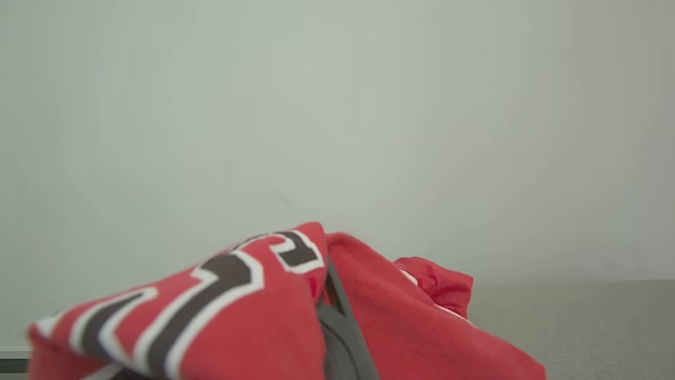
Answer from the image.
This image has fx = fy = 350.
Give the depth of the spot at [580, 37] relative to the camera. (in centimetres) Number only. 74.7
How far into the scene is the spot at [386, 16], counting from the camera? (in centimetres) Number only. 66.9
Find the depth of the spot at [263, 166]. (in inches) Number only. 26.9
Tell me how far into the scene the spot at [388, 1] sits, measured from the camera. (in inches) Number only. 26.2
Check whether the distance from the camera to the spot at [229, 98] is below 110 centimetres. Yes.
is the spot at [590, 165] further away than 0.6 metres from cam Yes.
